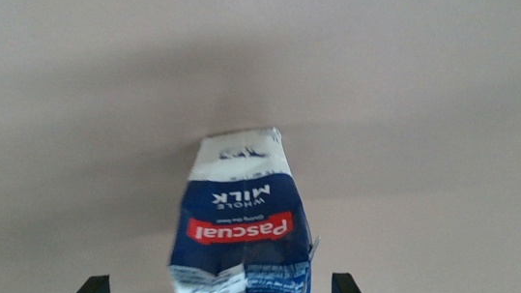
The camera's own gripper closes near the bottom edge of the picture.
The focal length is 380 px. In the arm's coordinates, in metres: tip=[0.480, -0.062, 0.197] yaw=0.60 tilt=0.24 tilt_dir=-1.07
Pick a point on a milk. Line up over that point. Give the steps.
Milk: at (242, 240)
Where the gripper would land: (221, 279)
Offset right in the picture ≈ 0.009 m
Offset up in the picture ≈ 0.011 m
Picture right, in the arm's axes = (cos(yaw), sin(yaw)) = (cos(0.60), sin(0.60)) = (0.825, 0.565)
Picture up, in the arm's axes = (-sin(yaw), cos(yaw)) = (-0.565, 0.825)
Move = offset right × picture right + offset up × picture up = 0.009 × (0.825, 0.565) + 0.011 × (-0.565, 0.825) = (0.001, 0.014) m
New position = tip + move = (0.480, -0.062) + (0.001, 0.014) = (0.481, -0.048) m
Length of the move = √(0.001² + 0.014²) = 0.014 m
Lined up before moving (within 0.02 m)? 0.014 < 0.02, so yes
